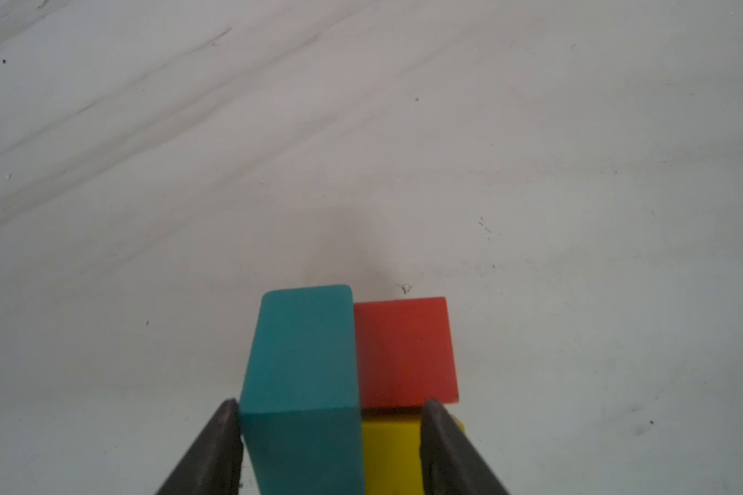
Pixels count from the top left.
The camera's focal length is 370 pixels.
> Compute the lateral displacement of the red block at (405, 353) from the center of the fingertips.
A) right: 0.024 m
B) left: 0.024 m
A
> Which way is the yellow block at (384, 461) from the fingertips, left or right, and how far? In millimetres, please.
right: 17 mm
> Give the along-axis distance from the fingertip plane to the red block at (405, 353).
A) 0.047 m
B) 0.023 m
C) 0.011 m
B
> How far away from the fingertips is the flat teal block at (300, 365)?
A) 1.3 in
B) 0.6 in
B
